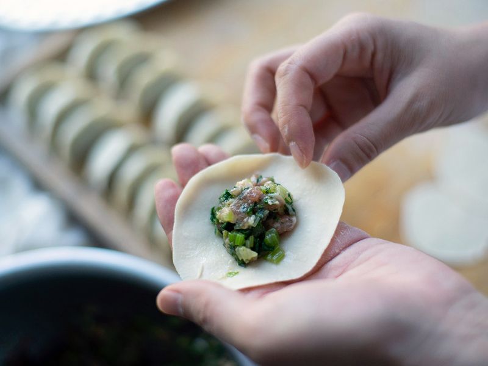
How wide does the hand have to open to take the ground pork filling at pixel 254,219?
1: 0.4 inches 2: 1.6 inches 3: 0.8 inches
2: 1.6 inches
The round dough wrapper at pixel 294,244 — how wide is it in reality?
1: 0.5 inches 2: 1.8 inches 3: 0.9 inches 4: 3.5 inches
4: 3.5 inches
